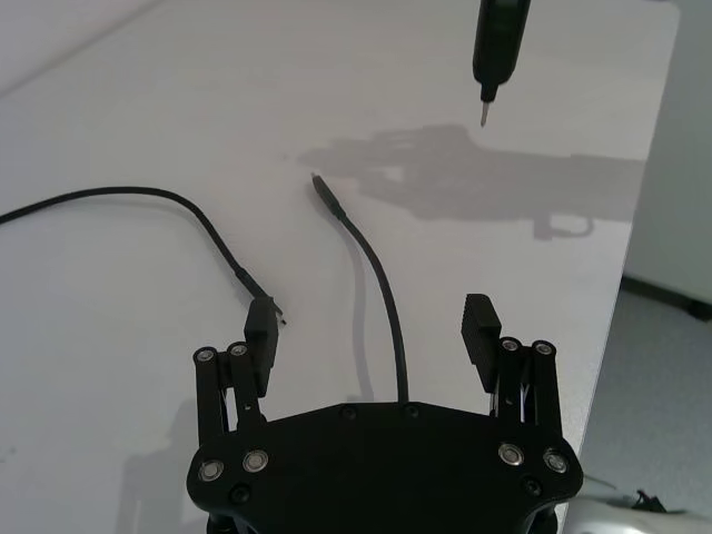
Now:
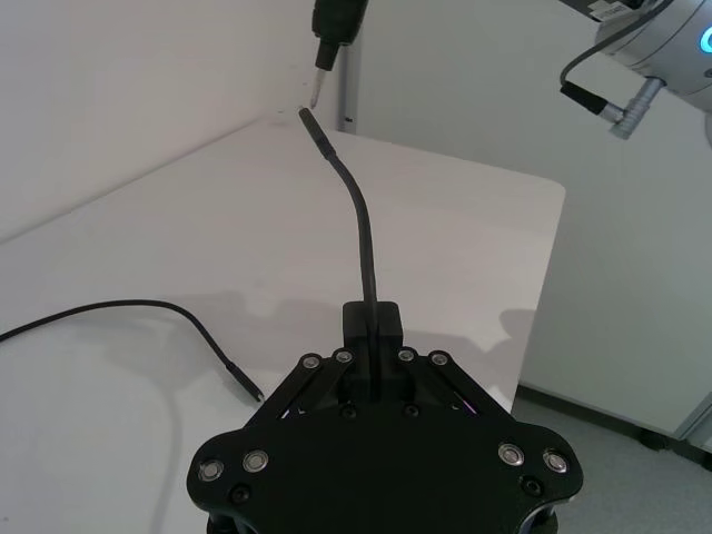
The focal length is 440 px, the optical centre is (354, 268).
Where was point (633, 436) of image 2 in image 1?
[682, 310]
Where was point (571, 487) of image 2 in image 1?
on the gripper
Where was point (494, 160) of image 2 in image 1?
out of view
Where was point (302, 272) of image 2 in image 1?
[327, 143]
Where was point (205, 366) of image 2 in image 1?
[211, 273]
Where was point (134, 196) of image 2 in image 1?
[110, 54]
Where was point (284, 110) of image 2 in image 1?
out of view
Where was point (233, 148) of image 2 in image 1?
out of view
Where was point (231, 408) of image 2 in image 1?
hidden
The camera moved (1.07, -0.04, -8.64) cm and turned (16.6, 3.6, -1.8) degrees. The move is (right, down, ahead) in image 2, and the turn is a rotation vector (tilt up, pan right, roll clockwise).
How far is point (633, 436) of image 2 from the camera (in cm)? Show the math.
In image 1: (682, 310)
Lens distortion: small
With the camera's turn undone = (682, 310) rotated by (-16.6, -3.6, 1.8) degrees = (660, 452)
Shift in x = 660 - 633 = 27 px
Pixels from centre = 660 - 354 = 306 px
Depth = (focal length × move right - pixels from centre × move ahead) / shift = (440 × 1.07 - 306 × (-8.64)) / 27 = (470.8 - (-2643.84)) / 27 = 3114.64 / 27 = 115.4 cm
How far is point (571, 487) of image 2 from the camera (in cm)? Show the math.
In image 1: it moves with the camera, so can't triangulate
Depth ≈ 9.8 cm
